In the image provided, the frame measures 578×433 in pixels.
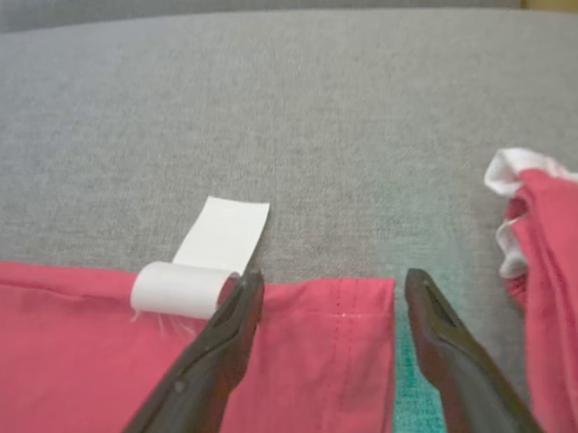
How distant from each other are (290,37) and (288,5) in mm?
156

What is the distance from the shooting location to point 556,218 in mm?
84

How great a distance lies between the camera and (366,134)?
154mm

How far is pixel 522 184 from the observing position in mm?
97

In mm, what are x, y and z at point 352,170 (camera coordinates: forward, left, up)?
(143, -26, 19)

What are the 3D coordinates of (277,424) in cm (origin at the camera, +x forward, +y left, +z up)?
(9.5, 0.4, -5.9)

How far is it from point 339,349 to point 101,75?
0.598 feet

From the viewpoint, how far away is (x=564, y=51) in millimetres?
185

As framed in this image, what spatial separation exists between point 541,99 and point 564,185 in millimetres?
94

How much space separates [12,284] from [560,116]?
0.756 feet

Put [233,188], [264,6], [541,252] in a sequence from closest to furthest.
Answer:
[541,252] < [233,188] < [264,6]

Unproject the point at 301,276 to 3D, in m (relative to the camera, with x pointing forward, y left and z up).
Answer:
(0.120, -0.004, -0.021)

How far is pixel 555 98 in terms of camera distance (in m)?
0.161

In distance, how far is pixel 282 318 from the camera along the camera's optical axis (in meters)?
0.109

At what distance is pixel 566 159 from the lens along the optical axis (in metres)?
0.139

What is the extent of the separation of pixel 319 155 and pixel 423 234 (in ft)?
0.178

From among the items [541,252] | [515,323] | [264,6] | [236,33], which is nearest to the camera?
[541,252]

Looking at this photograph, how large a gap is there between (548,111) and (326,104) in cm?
10.4

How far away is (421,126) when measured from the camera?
6.06 inches

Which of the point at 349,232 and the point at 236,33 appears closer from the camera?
the point at 349,232

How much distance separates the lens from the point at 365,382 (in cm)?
9.6

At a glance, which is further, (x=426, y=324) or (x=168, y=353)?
(x=168, y=353)

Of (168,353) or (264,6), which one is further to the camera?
(264,6)
